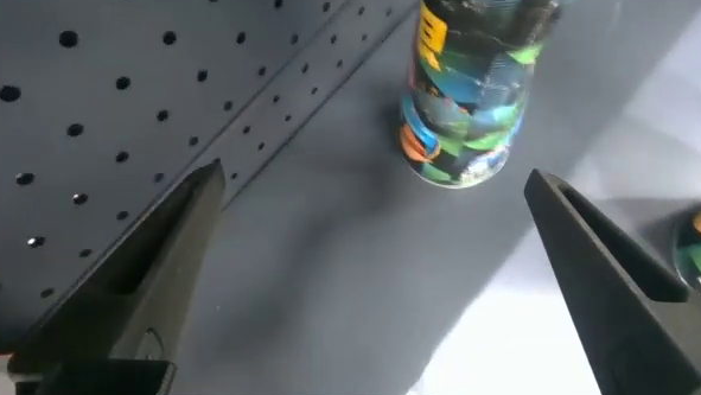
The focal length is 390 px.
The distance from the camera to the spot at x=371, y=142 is 26 cm.
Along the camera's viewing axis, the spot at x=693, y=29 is 28 cm out.
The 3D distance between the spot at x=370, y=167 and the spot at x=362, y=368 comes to 12 cm.
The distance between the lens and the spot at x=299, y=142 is 26 cm.
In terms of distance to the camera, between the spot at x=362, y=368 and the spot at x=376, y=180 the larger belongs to the spot at x=376, y=180.
